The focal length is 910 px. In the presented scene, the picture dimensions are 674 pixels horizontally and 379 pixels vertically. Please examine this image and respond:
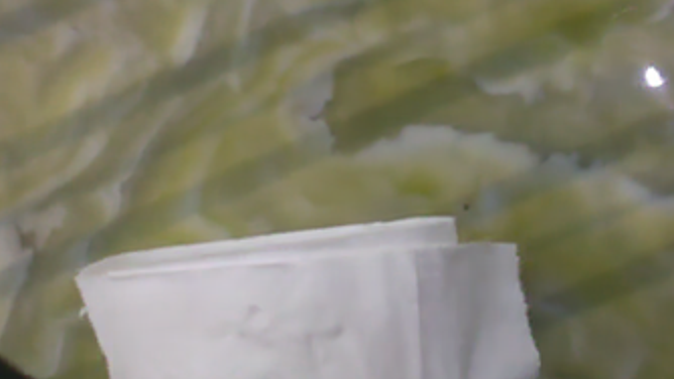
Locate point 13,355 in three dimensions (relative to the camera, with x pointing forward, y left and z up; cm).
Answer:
(30.9, 10.9, -5.6)

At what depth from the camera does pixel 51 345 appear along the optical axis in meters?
0.31

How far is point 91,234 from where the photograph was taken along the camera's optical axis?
308 mm

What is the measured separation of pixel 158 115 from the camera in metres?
0.31

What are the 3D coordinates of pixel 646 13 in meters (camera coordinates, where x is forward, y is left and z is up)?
(0.301, -0.102, 0.058)

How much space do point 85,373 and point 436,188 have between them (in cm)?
13.3

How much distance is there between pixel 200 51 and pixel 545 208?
0.13 meters

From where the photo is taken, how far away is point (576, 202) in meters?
0.30

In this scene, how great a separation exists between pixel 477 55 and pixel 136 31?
11.5 cm

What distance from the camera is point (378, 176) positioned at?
30.4 cm

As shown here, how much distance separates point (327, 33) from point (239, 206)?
0.215ft

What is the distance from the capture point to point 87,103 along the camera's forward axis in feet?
1.01

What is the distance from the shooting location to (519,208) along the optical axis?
302 millimetres

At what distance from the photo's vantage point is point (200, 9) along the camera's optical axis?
1.005 feet

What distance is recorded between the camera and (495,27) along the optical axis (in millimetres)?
302

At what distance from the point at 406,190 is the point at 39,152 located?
4.93 inches

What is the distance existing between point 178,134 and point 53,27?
5.7 cm

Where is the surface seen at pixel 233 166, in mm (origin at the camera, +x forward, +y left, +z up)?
(306, 35, 8)
